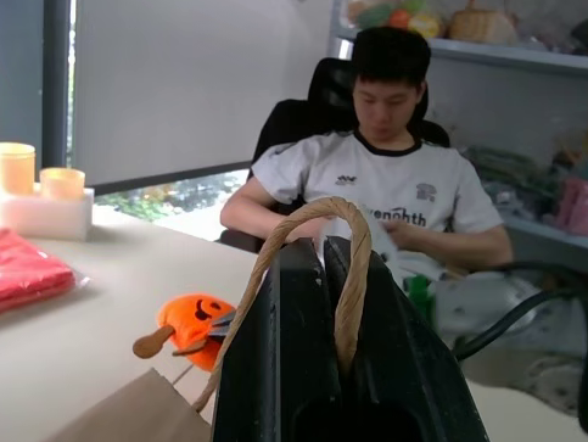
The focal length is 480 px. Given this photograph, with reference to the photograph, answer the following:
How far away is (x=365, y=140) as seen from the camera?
115.0cm

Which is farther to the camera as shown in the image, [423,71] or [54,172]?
[423,71]

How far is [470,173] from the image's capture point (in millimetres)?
1127

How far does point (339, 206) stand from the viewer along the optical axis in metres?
0.086

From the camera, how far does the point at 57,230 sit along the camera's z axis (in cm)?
65.0

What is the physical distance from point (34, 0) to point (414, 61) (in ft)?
2.600

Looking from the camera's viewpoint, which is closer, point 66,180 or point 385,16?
point 66,180

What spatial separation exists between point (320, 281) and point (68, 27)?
1.051 metres

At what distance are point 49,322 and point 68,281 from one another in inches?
2.61

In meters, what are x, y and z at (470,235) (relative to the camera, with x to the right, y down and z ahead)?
(0.383, 0.032, 1.062)

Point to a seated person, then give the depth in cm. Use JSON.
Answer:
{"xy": [387, 174], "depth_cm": 110.0}

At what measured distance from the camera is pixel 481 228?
1077mm

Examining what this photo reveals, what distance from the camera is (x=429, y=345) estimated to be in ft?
0.217

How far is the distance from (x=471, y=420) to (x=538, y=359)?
0.847 ft

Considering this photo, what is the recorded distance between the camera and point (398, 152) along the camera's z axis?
112.8 centimetres

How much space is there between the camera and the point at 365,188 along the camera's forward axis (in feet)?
3.585

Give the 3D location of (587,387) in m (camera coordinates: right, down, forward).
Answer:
(0.164, 0.093, 0.272)
